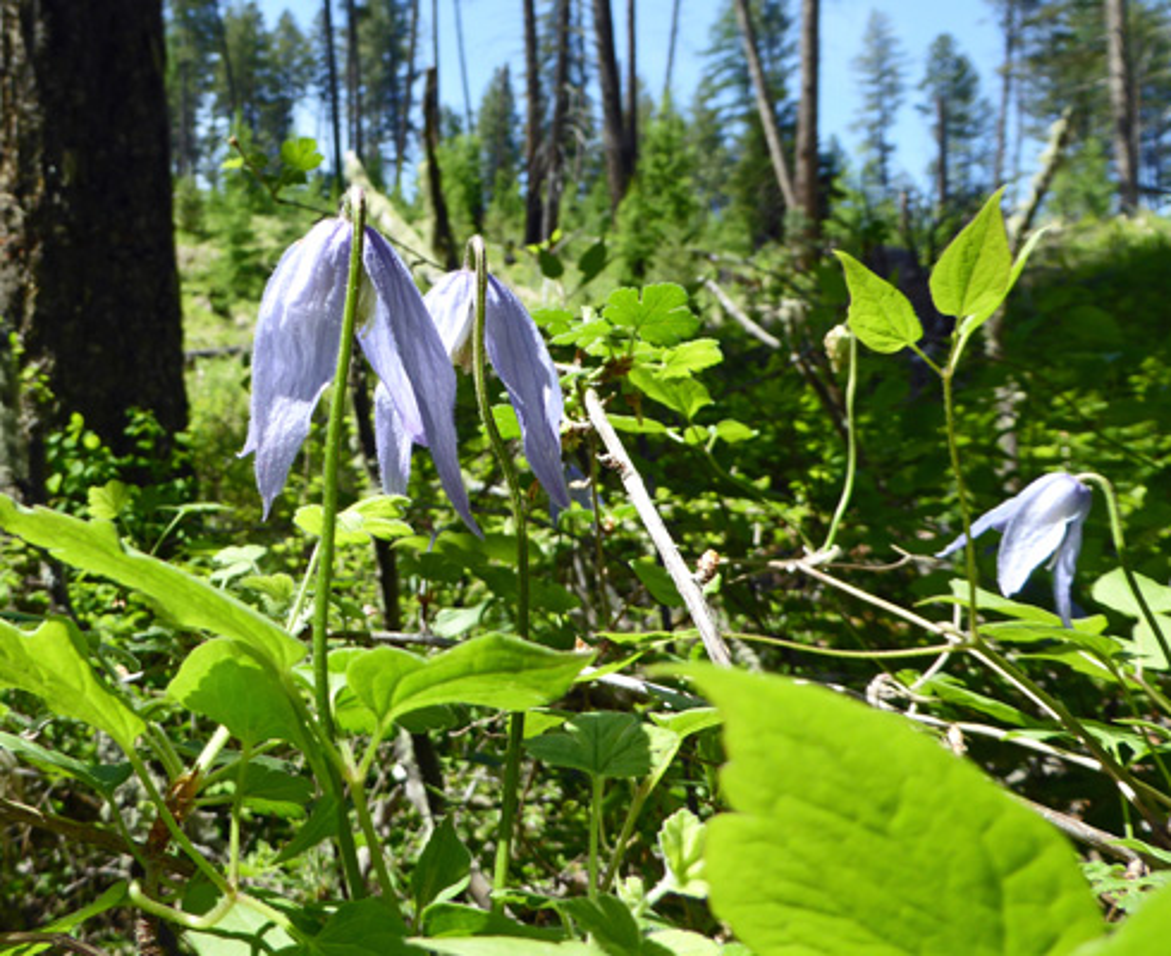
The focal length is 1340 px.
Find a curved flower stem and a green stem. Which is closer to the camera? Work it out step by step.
Curved flower stem: at (328, 529), depth ~ 19.0 cm
Green stem: at (522, 567), depth ~ 23.1 cm
Depths: 19.0 < 23.1
Closer to the camera: curved flower stem
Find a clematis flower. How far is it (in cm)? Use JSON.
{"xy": [316, 362], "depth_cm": 22.9}
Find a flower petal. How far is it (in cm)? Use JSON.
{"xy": [417, 364], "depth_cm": 23.2}
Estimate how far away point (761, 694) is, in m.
0.131
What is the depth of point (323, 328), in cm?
22.9
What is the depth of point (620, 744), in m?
0.222
